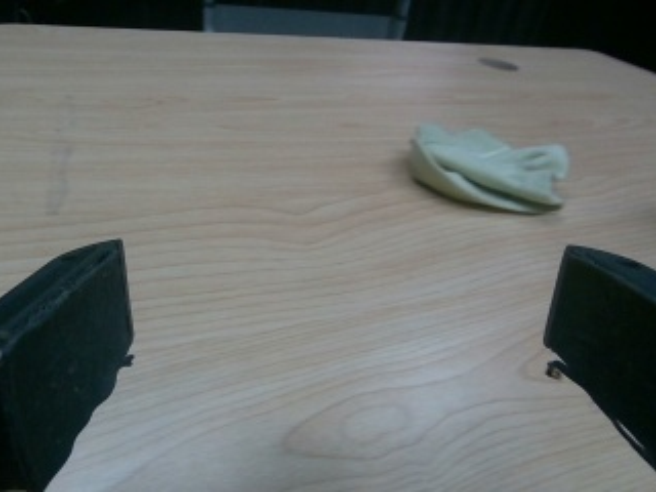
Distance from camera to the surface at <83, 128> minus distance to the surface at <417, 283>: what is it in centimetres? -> 7.1cm farther.
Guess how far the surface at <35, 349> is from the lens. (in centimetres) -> I'd estimate 5.8cm.
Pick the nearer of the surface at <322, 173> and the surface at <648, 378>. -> The surface at <648, 378> is nearer.
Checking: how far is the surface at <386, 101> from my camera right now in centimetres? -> Close to 40.2cm.
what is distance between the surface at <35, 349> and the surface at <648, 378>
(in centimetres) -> That's roughly 9.1cm.
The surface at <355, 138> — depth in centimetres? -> Somewhere near 32.7cm.
